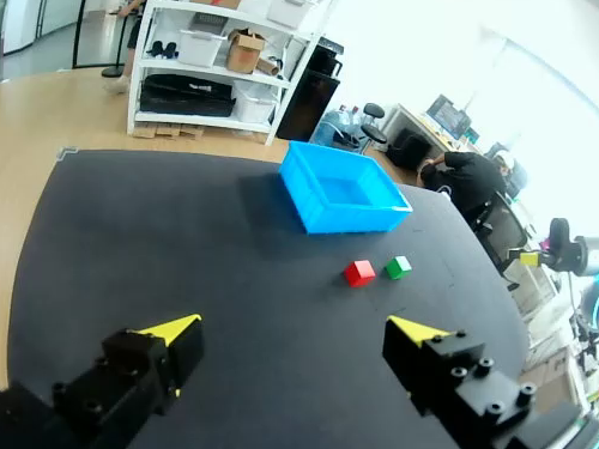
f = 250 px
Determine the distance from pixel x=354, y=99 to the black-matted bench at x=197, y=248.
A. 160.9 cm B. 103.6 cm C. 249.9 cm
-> C
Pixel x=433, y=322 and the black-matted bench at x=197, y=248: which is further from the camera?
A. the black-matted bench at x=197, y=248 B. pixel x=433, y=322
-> B
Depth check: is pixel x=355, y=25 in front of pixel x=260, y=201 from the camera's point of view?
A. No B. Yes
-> A
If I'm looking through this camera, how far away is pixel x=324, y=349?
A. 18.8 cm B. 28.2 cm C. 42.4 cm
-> B
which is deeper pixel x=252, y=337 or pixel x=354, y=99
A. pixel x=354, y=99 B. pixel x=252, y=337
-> A
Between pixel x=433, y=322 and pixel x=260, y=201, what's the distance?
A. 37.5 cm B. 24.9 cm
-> A
